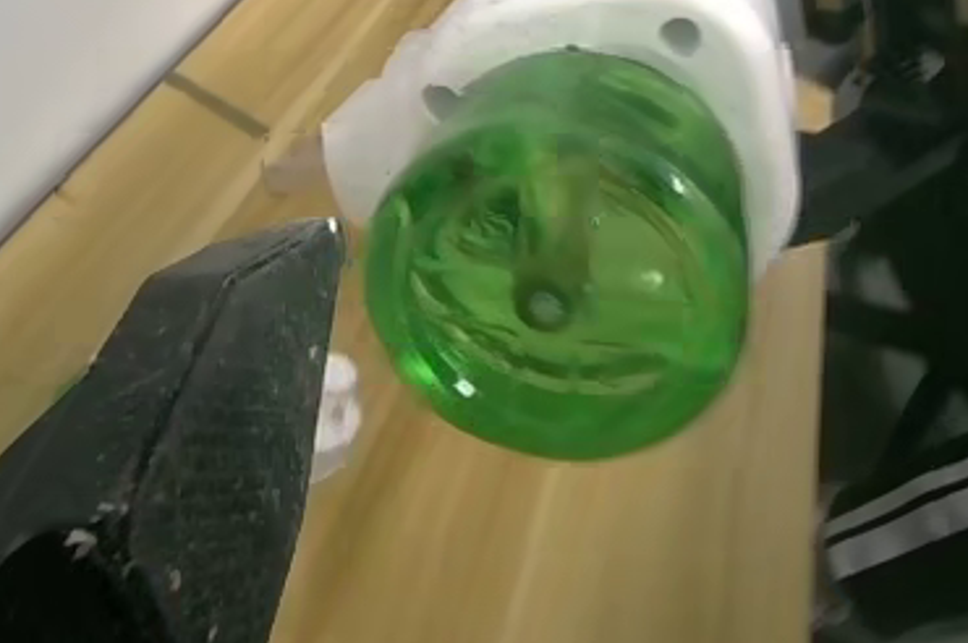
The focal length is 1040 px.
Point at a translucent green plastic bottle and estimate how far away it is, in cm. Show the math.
Location: (555, 254)
Edges: (557, 53), (557, 456)
Apparent size = 456 - 53 = 403 px
Actual size ≈ 4.9 cm
Depth = focal length * actual size / apparent size = 1040 * 4.9 / 403 = 12.6 cm
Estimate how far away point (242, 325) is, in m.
0.079
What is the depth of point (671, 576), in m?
0.354
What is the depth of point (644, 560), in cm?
35.2
